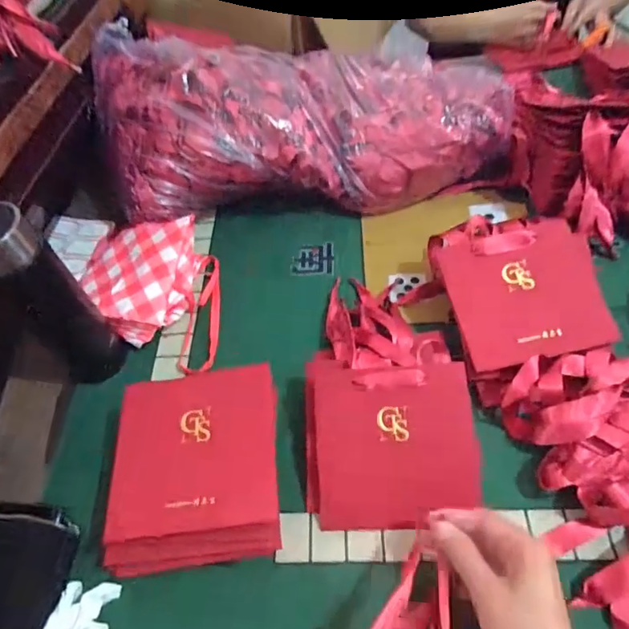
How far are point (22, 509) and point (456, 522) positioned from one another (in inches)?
15.57

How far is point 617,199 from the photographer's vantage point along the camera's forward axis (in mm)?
575

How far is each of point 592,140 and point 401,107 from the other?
222 millimetres

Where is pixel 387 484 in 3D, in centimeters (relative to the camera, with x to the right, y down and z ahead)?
(6.4, 15.1, 43.8)

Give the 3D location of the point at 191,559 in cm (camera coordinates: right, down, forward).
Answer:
(-10.5, 20.9, 42.1)

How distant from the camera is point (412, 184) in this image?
621 millimetres

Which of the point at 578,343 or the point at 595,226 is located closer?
the point at 578,343

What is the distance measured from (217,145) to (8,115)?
213 millimetres

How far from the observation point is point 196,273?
616mm

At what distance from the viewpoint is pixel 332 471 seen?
44.5cm

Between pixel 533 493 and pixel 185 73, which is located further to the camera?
pixel 185 73

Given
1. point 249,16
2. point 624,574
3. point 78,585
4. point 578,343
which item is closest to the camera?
point 624,574

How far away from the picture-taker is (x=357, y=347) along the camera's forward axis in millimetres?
489

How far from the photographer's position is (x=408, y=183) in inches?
24.33

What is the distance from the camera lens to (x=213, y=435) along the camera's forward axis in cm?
43.9

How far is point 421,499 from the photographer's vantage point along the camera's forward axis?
431 mm

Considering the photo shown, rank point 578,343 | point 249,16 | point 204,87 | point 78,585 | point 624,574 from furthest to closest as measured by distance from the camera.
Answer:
1. point 249,16
2. point 204,87
3. point 578,343
4. point 78,585
5. point 624,574

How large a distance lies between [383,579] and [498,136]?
0.513m

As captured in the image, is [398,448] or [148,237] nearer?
[398,448]

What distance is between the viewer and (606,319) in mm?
478

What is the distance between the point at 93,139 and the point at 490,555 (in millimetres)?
677

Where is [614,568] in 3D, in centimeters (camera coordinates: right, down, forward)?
(23.0, 19.5, 38.0)

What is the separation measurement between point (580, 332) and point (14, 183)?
57.6 centimetres
